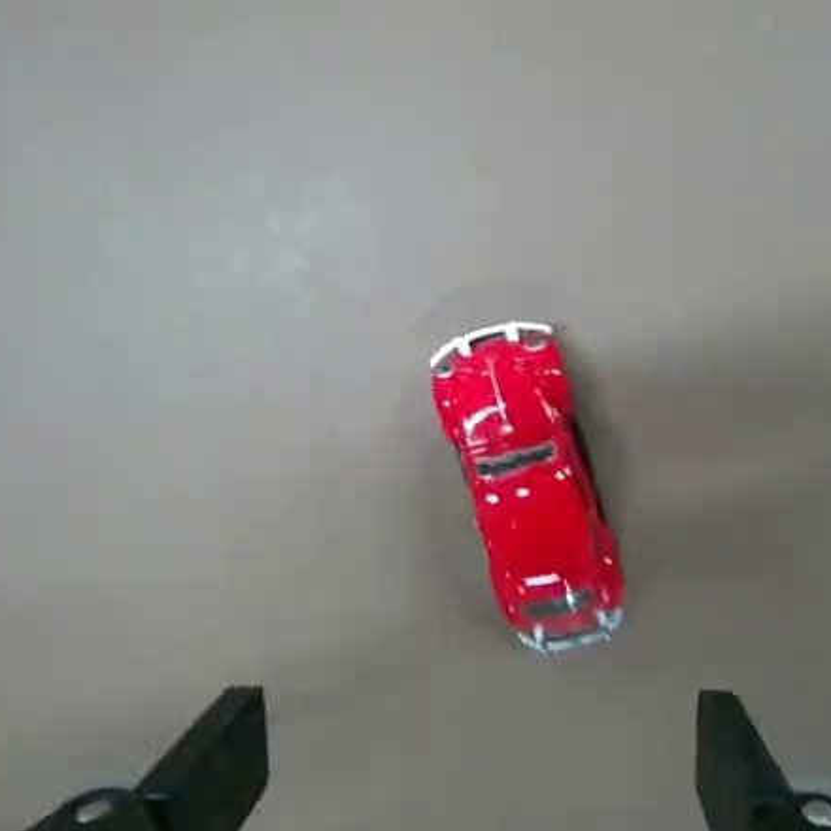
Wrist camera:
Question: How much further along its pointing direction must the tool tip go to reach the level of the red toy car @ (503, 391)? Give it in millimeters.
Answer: 91 millimeters.

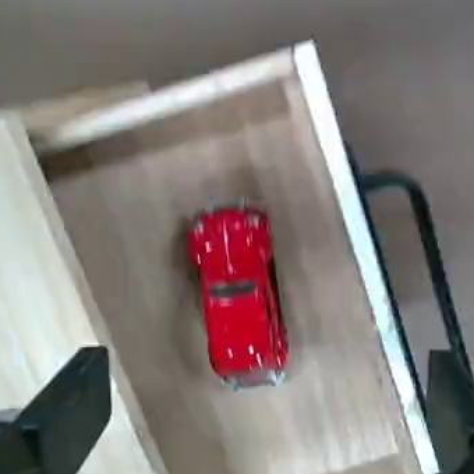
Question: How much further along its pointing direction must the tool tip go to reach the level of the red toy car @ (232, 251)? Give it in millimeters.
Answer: 133 millimeters.

